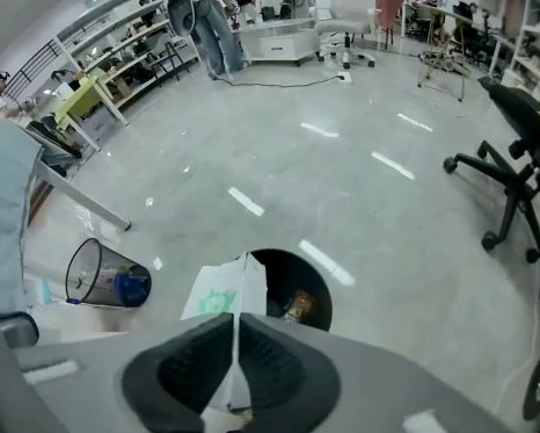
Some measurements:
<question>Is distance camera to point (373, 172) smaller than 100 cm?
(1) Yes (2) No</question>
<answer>(1) Yes</answer>
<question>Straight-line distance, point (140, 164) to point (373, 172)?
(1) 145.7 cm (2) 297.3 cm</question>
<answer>(1) 145.7 cm</answer>
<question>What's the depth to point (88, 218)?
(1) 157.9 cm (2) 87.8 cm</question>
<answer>(2) 87.8 cm</answer>
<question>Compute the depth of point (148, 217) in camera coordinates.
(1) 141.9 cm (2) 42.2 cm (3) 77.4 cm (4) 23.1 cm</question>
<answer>(3) 77.4 cm</answer>
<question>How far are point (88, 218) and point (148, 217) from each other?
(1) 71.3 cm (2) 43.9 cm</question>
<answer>(1) 71.3 cm</answer>
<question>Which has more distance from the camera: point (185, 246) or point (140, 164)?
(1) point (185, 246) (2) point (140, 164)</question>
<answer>(2) point (140, 164)</answer>
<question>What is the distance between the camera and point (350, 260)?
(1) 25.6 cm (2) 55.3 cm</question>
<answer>(2) 55.3 cm</answer>
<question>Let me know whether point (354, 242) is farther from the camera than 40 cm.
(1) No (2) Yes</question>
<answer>(2) Yes</answer>
